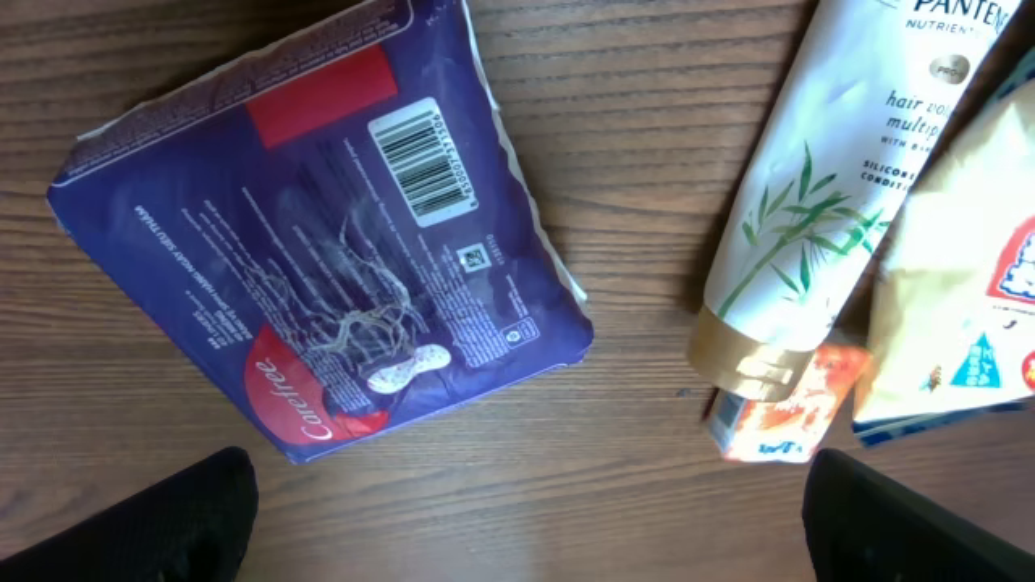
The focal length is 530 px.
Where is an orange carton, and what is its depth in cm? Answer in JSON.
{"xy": [764, 430], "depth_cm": 26.3}
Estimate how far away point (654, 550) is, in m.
0.362
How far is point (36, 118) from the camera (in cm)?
17.5
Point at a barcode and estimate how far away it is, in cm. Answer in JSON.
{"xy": [411, 131], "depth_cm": 13.6}
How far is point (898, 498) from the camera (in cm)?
7.3
